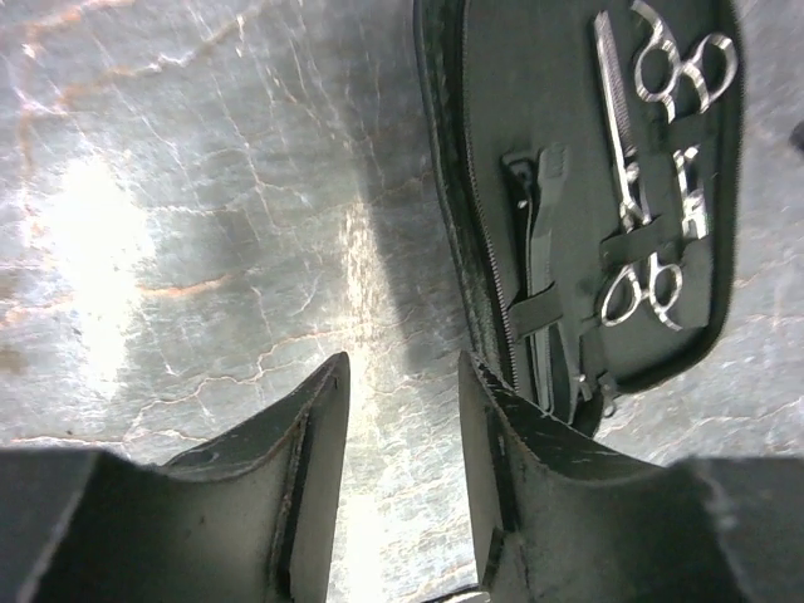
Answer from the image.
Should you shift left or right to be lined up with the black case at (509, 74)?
right
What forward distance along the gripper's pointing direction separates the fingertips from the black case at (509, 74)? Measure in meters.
0.126
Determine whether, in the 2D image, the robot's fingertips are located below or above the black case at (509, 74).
below
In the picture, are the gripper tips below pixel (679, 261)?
yes
